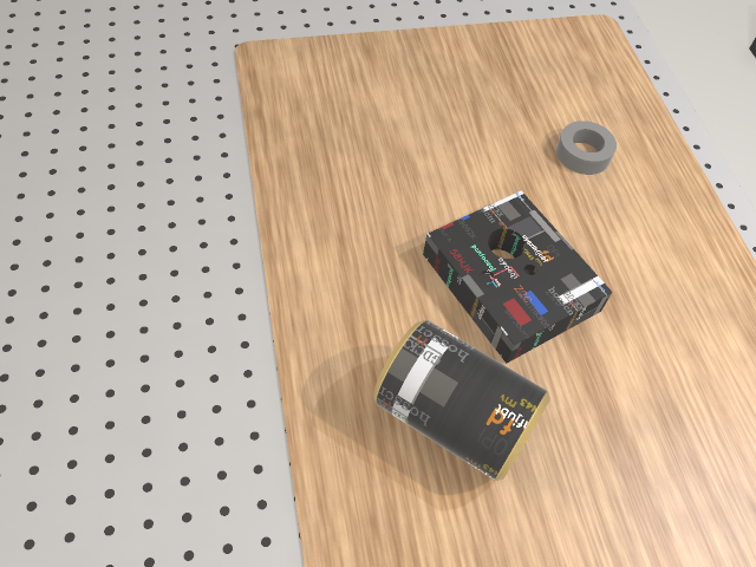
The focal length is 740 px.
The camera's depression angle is 56 deg.
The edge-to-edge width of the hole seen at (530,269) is 1.1 cm.
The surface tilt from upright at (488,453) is 27 deg.
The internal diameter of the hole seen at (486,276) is 1.2 cm.
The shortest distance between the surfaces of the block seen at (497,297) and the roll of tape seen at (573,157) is 8.3 cm.
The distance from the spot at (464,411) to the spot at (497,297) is 12.9 cm.
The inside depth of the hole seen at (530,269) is 0.7 cm.
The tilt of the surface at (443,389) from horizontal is 28 deg.
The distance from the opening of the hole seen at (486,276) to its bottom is 0.3 cm.
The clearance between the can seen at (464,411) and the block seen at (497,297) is 3.0 cm.
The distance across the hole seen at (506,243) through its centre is 3.3 cm.
